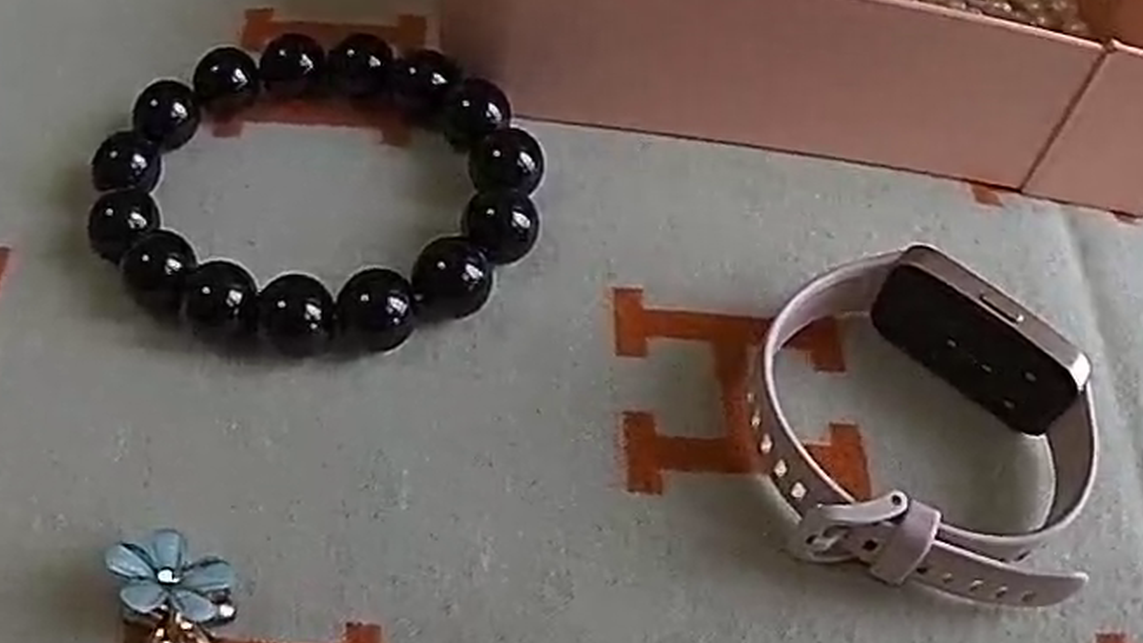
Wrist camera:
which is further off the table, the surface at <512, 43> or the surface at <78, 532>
the surface at <512, 43>
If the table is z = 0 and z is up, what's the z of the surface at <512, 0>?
0.033 meters
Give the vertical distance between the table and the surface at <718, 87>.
0.017 meters
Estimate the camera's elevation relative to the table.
0.169 meters
